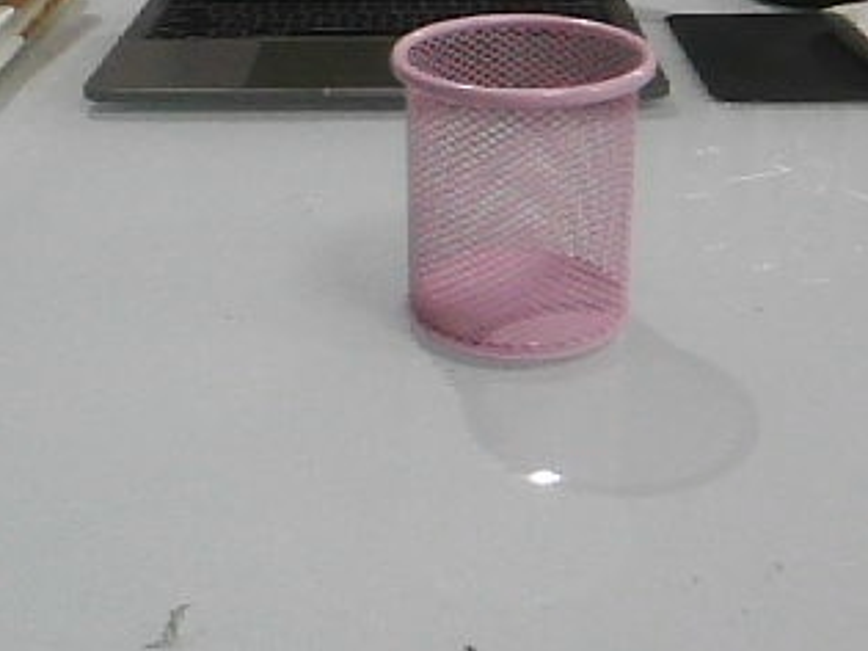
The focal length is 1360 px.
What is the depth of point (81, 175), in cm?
62.9
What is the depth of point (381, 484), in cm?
40.5
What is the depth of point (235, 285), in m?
0.523
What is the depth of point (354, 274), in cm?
53.4
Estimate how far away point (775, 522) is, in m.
0.386
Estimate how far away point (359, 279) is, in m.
0.531
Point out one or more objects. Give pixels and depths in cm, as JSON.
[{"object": "pink mesh pen holder", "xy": [522, 128], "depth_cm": 42.7}]
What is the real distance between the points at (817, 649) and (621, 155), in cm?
17.4
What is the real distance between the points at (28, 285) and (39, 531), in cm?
16.0
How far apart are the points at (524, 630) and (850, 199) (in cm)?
31.3
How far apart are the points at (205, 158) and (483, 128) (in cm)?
25.3
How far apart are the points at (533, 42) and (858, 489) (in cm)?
19.7
